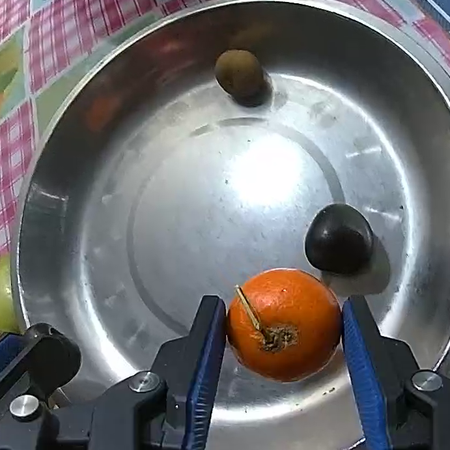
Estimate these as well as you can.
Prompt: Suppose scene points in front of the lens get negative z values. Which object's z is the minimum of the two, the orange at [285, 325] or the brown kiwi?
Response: the brown kiwi

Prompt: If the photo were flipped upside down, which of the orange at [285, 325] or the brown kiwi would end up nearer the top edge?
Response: the orange

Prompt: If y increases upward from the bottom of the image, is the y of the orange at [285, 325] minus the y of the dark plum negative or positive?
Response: negative

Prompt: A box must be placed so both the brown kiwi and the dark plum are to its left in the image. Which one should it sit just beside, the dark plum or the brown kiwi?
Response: the dark plum

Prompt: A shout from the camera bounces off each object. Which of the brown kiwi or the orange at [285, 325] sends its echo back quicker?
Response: the orange

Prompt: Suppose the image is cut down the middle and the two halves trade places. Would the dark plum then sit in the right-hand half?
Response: no

